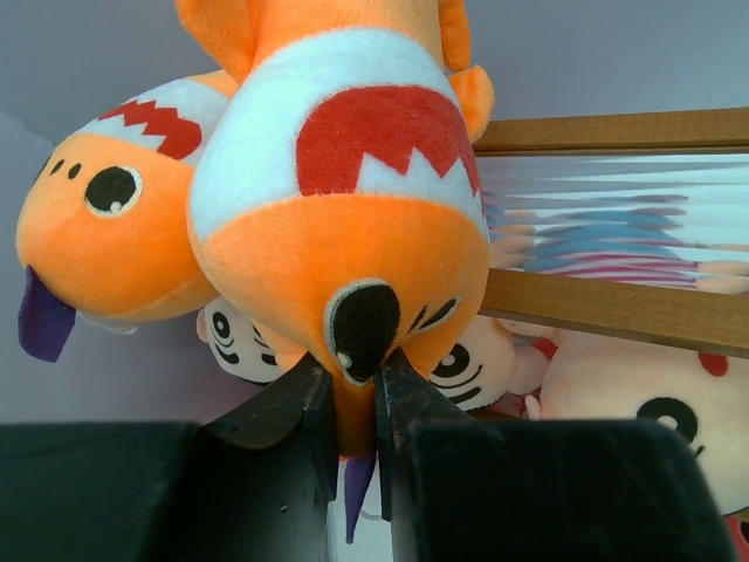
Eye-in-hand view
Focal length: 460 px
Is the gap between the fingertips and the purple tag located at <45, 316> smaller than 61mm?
no
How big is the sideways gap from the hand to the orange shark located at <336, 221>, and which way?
Probably 3mm left.
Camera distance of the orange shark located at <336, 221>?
Its depth is about 99mm.
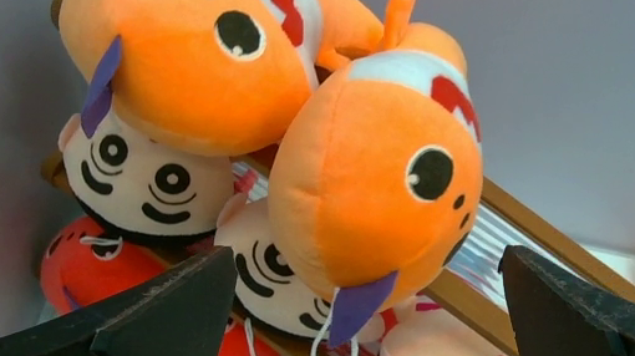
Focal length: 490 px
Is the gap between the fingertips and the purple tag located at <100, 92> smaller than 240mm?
yes
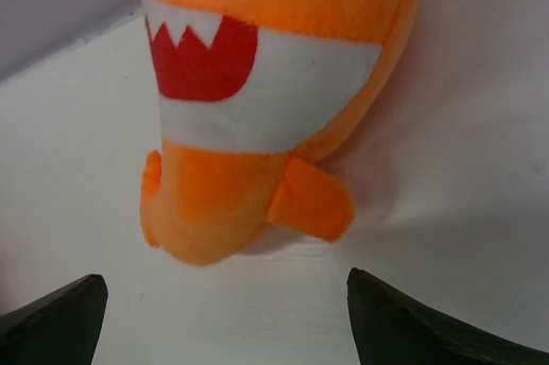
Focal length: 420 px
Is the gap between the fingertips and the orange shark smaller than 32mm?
no
